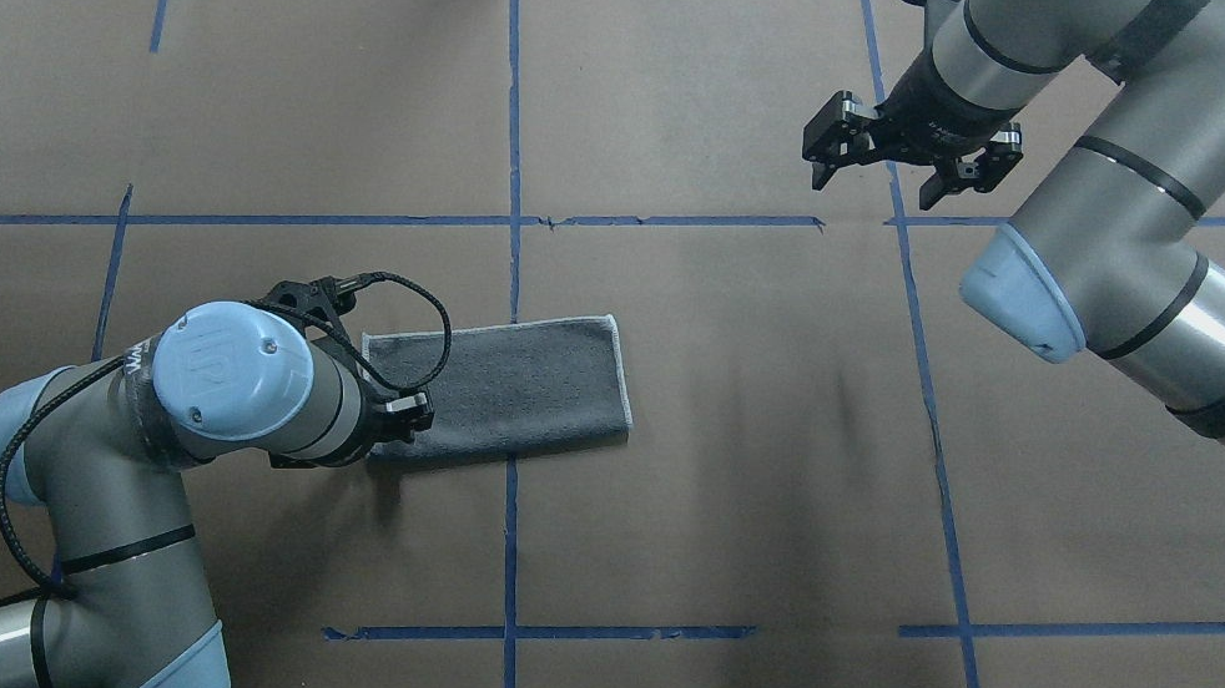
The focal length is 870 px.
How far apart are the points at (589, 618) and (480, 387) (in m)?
0.23
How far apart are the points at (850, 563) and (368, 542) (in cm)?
43.3
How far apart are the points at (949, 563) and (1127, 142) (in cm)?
44.9
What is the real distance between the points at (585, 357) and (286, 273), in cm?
31.1
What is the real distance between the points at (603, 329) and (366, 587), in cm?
32.2
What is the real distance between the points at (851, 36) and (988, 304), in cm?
58.8
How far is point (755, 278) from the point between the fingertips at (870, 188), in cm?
17.2
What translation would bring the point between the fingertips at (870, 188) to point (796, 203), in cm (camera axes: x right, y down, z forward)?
-1.0, -1.1, 17.2
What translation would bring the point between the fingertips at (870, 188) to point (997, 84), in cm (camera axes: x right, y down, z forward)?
0.2, -3.3, -19.8
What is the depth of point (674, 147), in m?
0.93
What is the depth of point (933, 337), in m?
0.85
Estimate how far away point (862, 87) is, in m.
0.96
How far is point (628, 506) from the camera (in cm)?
79.6
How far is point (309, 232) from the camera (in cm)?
89.2
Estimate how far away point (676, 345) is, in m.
0.85
